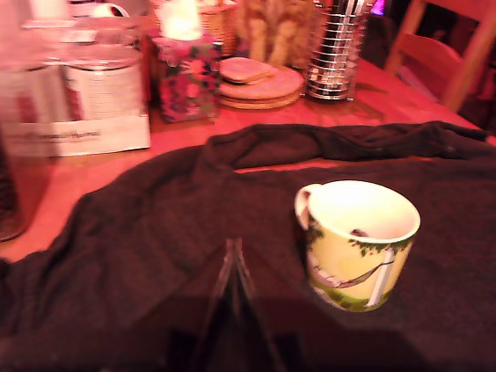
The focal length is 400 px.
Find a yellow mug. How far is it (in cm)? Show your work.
Pixel: (360, 224)
Opposite edges: (322, 299), (368, 183)
Span in pixels = sqrt((368 - 322)^2 + (299 - 183)^2) = 125 px
Actual span: about 10.7 cm
Depth = focal length * actual span / span in pixels = 400 * 10.7 / 125 = 34.2 cm
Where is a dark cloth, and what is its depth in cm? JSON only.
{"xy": [141, 235], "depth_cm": 39.6}
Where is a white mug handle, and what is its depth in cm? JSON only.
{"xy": [301, 200], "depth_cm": 38.0}
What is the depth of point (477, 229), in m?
0.408
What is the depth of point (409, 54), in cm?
103.4
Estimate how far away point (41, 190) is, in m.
0.467
